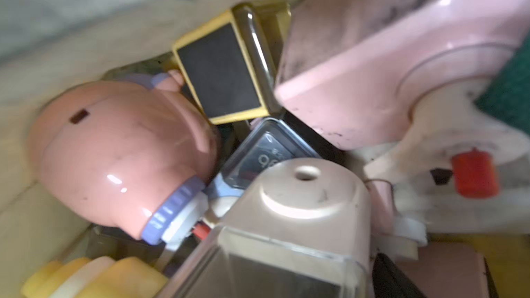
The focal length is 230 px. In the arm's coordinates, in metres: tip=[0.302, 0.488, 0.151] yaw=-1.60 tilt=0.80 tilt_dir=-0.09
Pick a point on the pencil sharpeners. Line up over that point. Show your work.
Pencil sharpeners: pixel (306, 198)
Going straight down, the gripper lands at: (292, 274)
Offset right in the picture ≈ 0.003 m
Offset up in the picture ≈ 0.025 m
Picture right, in the arm's axes = (cos(yaw), sin(yaw)) = (cos(-1.60), sin(-1.60)) = (-0.029, -1.000)
Picture up, in the arm's axes = (-sin(yaw), cos(yaw)) = (1.000, -0.029)
Move = offset right × picture right + offset up × picture up = 0.003 × (-0.029, -1.000) + 0.025 × (1.000, -0.029) = (0.025, -0.004) m
New position = tip + move = (0.302, 0.488) + (0.025, -0.004) = (0.327, 0.484) m
Distance to move = √(0.025² + (-0.004)²) = 0.025 m
Lined up before moving (within 0.02 m)? 0.025 ≥ 0.02, so no
